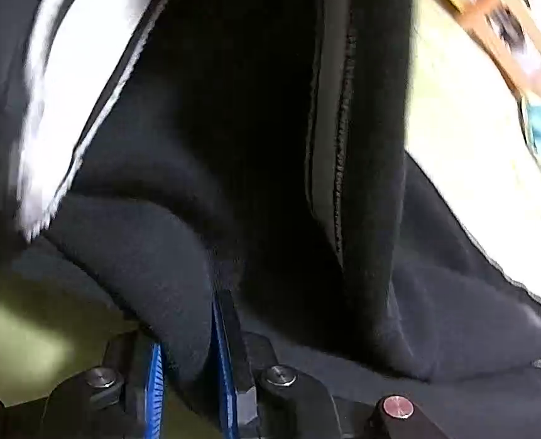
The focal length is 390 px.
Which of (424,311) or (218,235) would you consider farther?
(424,311)

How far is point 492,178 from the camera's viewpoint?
548mm

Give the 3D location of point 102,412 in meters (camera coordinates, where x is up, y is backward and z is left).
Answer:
(-0.038, -0.062, 0.030)

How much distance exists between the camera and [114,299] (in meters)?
0.101

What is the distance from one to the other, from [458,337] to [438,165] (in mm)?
228

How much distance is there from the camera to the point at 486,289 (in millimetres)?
288

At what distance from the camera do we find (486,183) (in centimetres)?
51.2

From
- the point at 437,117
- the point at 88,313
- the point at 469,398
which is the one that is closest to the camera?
the point at 88,313

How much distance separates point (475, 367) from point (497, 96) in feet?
3.255

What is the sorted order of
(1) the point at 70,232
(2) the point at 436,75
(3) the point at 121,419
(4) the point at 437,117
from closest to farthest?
(3) the point at 121,419 → (1) the point at 70,232 → (4) the point at 437,117 → (2) the point at 436,75

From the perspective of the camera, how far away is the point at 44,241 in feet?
0.320

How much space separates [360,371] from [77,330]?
119mm

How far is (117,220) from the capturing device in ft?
0.368

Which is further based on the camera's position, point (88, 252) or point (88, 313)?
point (88, 313)

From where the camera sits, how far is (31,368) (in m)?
0.109

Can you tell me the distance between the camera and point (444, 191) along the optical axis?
385 mm

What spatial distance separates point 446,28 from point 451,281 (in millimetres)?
866

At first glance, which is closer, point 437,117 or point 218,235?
point 218,235

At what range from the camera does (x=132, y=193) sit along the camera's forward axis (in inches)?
4.82

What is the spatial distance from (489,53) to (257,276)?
134.3 cm

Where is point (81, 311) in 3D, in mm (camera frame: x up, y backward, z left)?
(-35, -127, 68)

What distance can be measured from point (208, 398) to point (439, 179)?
36.8 cm

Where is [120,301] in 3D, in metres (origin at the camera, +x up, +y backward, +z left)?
(-0.024, -0.101, 0.041)
